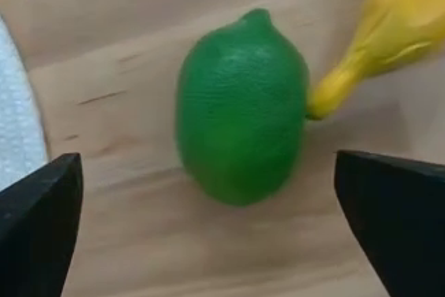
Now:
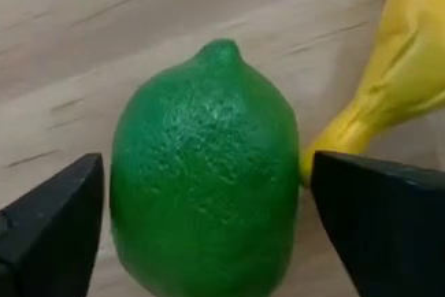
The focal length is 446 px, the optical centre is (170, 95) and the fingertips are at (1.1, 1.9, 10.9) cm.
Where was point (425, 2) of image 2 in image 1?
out of view
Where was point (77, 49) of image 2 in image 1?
[140, 17]
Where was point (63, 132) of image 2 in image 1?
[127, 78]
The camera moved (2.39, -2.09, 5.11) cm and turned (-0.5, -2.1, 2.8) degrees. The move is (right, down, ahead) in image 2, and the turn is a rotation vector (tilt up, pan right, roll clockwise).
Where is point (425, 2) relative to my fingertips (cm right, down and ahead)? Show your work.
In image 1: out of view, so can't triangulate
Depth: about 10.4 cm
Right of the camera = (x - centre x) * depth / focal length = (425 - 170) * 10.4 / 446 = 5.9 cm
Down from the camera = (y - centre y) * depth / focal length = (2 - 95) * 10.4 / 446 = -2.2 cm
From the fingertips = (right, down, depth) - fingertips = (5.9, -2.2, 10.4) - (1.1, 1.9, 10.9) = (4.8, -4.1, -0.5) cm
Would the fingertips close on that exact spot? no
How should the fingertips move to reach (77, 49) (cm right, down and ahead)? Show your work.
In image 1: (140, 17)
Lens distortion: small
With the camera's turn undone = (140, 17) rotated by (0.5, 2.1, -2.8) degrees = (152, 14)
Shift in x = 152 - 77 = 75 px
Pixels from centre = 152 - 170 = -18 px
Depth = (focal length * move right - pixels from centre * move ahead) / shift = (446 * 2.39 - (-18) * 5.11) / 75 = (1065.94 - (-91.98)) / 75 = 1157.92 / 75 = 15.4 cm
Right of the camera = (x - centre x) * depth / focal length = (77 - 170) * 15.4 / 446 = -3.2 cm
Down from the camera = (y - centre y) * depth / focal length = (49 - 95) * 15.4 / 446 = -1.6 cm
From the fingertips = (right, down, depth) - fingertips = (-3.2, -1.6, 15.4) - (1.1, 1.9, 10.9) = (-4.3, -3.5, 4.5) cm
Would the fingertips close on that exact spot? no
